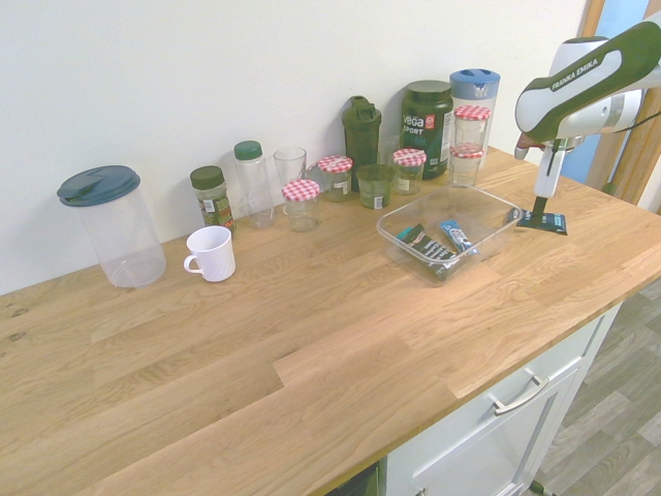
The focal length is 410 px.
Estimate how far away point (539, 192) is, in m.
0.75
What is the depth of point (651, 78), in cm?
46.0
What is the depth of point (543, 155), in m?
0.73
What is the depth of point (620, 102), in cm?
60.0
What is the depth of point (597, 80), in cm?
50.6
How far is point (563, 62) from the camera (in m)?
0.67
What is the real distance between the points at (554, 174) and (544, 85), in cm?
18.6
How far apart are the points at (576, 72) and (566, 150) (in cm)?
25.5
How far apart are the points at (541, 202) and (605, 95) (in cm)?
31.6
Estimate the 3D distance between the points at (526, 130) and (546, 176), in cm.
12.8
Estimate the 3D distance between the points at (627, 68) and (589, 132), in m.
0.18
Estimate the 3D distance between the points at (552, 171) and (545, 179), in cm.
1.8
